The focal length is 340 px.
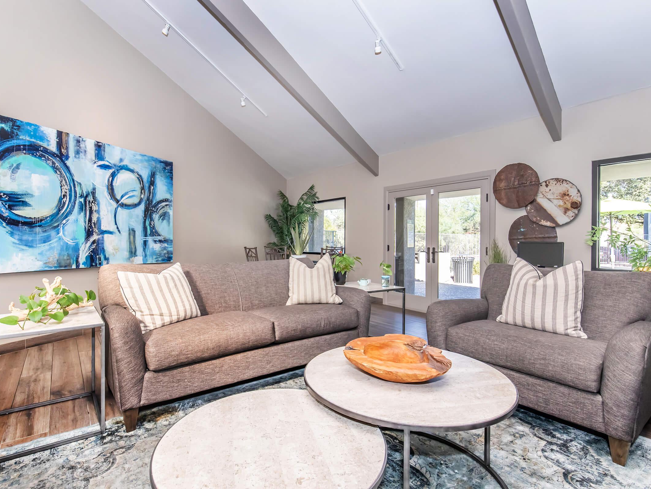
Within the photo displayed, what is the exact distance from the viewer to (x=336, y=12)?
10.8 feet

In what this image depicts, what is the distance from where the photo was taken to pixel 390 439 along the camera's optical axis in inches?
69.5

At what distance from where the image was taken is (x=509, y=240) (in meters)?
4.15

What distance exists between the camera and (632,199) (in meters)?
3.36

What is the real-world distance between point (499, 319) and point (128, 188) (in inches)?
171

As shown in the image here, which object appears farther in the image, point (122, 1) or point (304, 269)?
point (122, 1)

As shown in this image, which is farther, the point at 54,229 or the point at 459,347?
the point at 54,229

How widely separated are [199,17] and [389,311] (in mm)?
4405

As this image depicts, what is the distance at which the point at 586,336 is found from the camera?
83.3 inches

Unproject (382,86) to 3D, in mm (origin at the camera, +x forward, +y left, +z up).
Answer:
(4103, -683, 1878)

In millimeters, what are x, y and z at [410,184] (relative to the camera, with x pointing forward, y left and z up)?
(5212, -1283, 911)

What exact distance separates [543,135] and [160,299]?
4223mm

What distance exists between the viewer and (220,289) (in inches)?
110

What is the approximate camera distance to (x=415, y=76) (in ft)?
12.6

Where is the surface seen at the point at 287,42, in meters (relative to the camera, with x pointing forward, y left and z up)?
(3.79, 0.42, 2.22)

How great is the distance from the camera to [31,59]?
336cm

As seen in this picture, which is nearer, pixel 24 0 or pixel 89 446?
pixel 89 446

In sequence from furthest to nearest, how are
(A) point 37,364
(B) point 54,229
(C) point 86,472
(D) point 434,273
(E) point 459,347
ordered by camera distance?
1. (D) point 434,273
2. (B) point 54,229
3. (A) point 37,364
4. (E) point 459,347
5. (C) point 86,472

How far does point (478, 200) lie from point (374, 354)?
3.59 meters

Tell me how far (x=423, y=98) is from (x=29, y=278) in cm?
466

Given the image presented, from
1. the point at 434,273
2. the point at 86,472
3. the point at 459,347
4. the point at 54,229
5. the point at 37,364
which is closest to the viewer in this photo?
the point at 86,472

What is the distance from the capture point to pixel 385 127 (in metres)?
4.86

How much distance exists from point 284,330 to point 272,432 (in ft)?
4.38
